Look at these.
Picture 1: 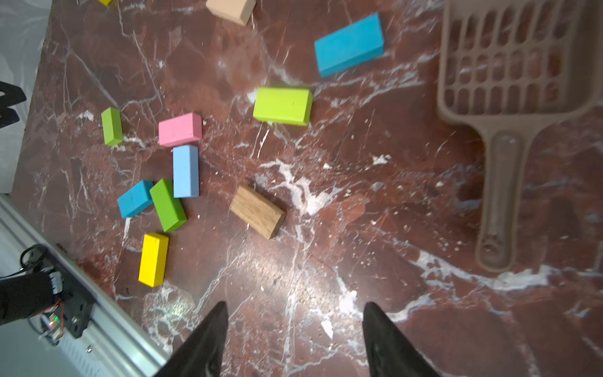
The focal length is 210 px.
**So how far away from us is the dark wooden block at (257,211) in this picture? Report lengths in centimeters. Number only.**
22.7

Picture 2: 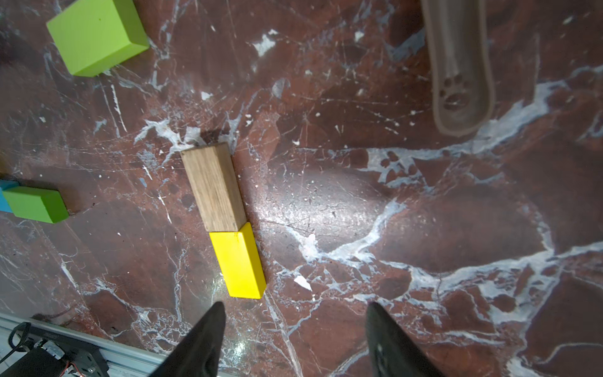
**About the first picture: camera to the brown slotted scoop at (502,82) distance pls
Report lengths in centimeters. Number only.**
16.6

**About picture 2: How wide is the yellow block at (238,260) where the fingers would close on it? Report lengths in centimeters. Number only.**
3.3

